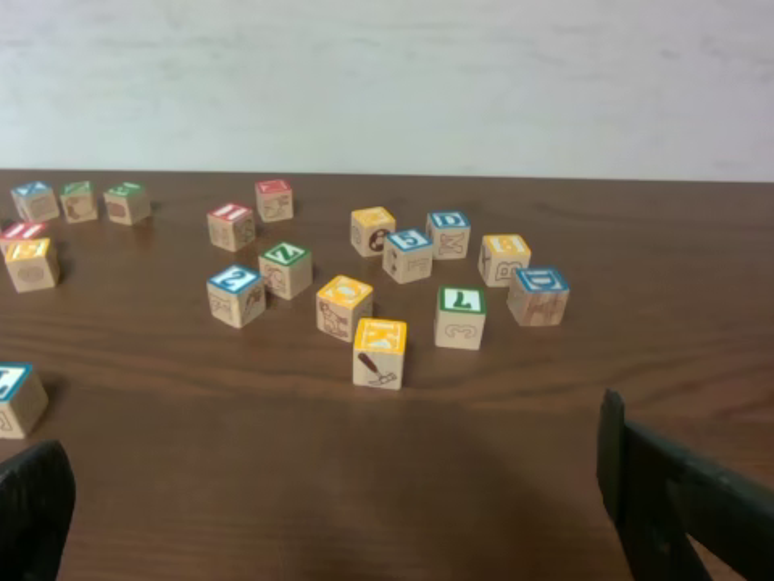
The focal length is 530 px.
Determine the axial distance between the fingertips and the yellow block near (x=381, y=336). [mm] 205
What is the lateral distance, with direction, from the gripper tips to the yellow block near (x=381, y=336) in mm? Positive means right. 33
